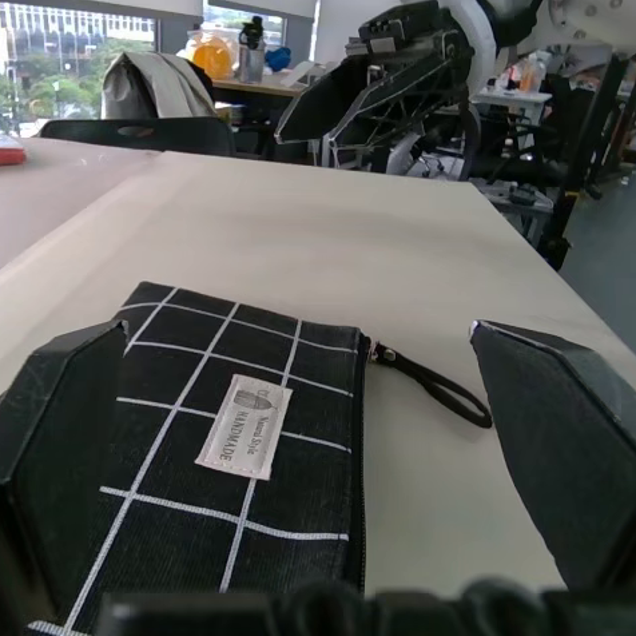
To move the pouch off the picture by the shortest route, should it be slid left or right?
left
Is the claim 'the pouch is not on the left side of the photo' correct?
no
